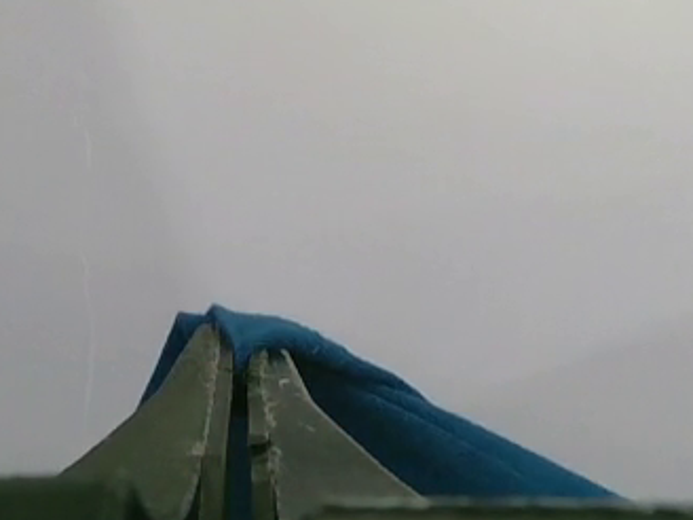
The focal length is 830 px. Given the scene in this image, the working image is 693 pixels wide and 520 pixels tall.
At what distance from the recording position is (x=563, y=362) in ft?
2.704

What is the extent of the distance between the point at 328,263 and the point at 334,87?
15.9cm

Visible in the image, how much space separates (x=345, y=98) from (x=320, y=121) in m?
0.030

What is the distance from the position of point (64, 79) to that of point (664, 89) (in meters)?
0.543

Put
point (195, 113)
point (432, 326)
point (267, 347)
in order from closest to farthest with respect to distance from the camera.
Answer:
point (267, 347), point (195, 113), point (432, 326)

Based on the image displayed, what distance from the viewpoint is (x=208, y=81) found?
716mm

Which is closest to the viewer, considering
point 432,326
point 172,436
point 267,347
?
point 172,436

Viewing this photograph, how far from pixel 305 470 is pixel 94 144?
672 mm

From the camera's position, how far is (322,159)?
2.449ft

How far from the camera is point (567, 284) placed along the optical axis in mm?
809

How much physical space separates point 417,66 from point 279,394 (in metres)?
0.664

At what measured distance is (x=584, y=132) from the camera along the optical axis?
782mm

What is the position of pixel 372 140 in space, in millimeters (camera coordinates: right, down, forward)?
(22, -108, 751)

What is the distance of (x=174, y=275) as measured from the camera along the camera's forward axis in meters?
0.745

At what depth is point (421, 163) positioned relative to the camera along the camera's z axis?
0.763m

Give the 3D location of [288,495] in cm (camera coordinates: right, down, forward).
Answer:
(-0.6, 2.3, 8.0)

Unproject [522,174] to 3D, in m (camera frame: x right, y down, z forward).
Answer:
(0.160, -0.079, 0.780)

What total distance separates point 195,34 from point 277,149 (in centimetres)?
12.3

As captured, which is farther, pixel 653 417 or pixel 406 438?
pixel 653 417

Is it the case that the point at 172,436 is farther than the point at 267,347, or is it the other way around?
the point at 267,347

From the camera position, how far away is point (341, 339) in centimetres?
78.4

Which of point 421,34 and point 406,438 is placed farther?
point 421,34

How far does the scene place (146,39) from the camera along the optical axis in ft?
2.298
